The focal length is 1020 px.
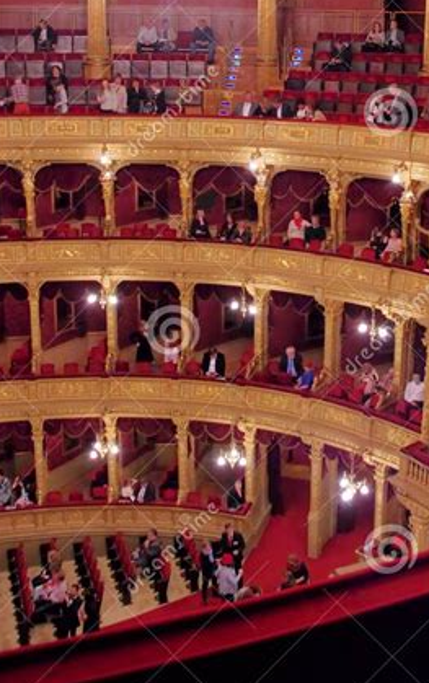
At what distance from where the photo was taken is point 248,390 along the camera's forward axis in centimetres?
2001

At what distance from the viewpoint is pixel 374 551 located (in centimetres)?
1787

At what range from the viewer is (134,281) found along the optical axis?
22236 mm

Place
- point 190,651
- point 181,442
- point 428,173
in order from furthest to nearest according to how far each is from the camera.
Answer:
1. point 181,442
2. point 428,173
3. point 190,651

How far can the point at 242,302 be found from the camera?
69.8ft

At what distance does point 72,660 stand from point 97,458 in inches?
767

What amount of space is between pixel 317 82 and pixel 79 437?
9119mm

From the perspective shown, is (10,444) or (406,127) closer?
(406,127)

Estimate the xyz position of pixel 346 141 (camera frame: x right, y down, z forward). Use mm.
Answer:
(2467, -3747, 18833)

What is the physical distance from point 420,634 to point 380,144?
15473mm

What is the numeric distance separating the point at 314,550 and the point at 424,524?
11.5ft

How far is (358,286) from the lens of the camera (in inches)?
744

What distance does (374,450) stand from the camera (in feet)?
60.1

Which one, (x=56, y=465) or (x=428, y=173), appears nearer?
(x=428, y=173)

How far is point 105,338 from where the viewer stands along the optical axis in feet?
74.2

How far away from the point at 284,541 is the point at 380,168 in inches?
296

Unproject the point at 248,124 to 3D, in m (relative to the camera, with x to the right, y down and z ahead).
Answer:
(0.66, -4.24, 19.78)

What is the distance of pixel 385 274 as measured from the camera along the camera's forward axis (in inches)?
719

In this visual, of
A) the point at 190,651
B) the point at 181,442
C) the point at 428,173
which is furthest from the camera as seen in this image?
the point at 181,442

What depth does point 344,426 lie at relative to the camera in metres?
18.9

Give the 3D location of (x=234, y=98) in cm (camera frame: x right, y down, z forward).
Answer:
(40, -514, 2136)

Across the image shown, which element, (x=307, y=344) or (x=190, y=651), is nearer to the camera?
(x=190, y=651)

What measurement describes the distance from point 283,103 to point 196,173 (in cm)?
241
